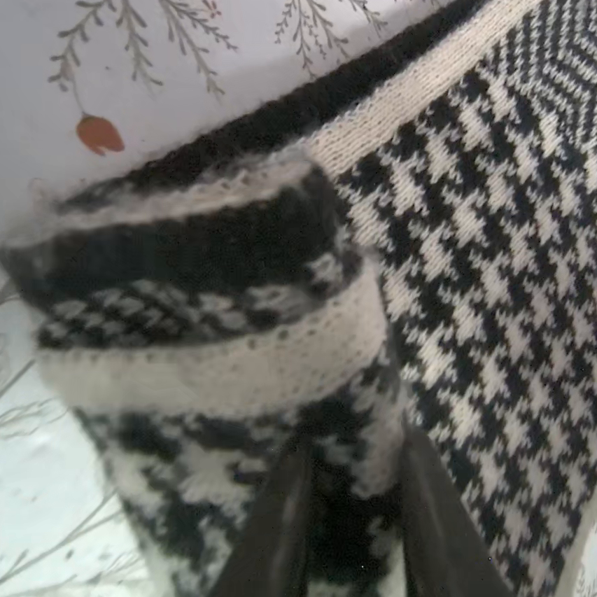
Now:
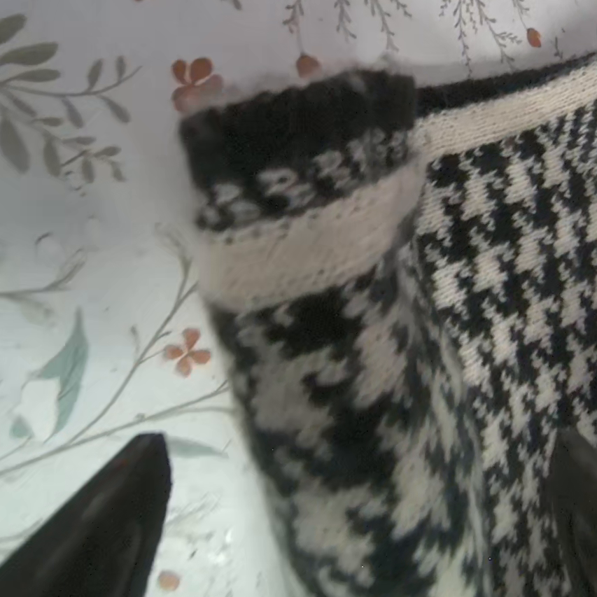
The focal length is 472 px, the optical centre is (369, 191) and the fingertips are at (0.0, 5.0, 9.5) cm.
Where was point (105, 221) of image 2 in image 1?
out of view
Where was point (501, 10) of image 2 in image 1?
[353, 27]
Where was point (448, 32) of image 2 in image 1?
[289, 61]
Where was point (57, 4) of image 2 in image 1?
out of view
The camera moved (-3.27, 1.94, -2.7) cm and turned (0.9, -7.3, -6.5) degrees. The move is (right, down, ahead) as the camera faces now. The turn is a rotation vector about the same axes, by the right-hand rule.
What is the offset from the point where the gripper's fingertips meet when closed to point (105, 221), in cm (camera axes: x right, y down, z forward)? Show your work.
In image 1: out of view, so can't triangulate
Estimated depth ~ 13.3 cm
Right of the camera = (x - centre x) * depth / focal length = (105 - 369) * 13.3 / 472 = -7.4 cm
Down from the camera = (y - centre y) * depth / focal length = (221 - 191) * 13.3 / 472 = 0.8 cm
Offset = (right, down, depth) - fingertips = (-7.4, 0.8, 13.3) - (0.0, 5.0, 9.5) = (-7.4, -4.2, 3.8) cm
Would the fingertips close on that exact spot? no
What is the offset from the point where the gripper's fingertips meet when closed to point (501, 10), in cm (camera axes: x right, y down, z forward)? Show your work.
In image 1: (353, 27)
Lens distortion: small
Corrected for the turn = (353, 27) rotated by (-0.9, 7.3, 6.5) degrees = (431, 37)
Disparity in x = 431 - 501 = -70 px
Pixels from centre = 431 - 369 = 62 px
Depth = (focal length * move right - pixels from centre * move ahead) / disparity = (472 * (-3.27) - 62 * (-2.7)) / (-70) = (-1543.44 - (-167.4)) / (-70) = -1376.04 / (-70) = 19.7 cm
Right of the camera ~ 5.5 cm
Down from the camera ~ -7.1 cm
Offset = (right, down, depth) - fingertips = (5.5, -7.1, 19.7) - (0.0, 5.0, 9.5) = (5.5, -12.1, 10.2) cm
Would the fingertips close on that exact spot? no
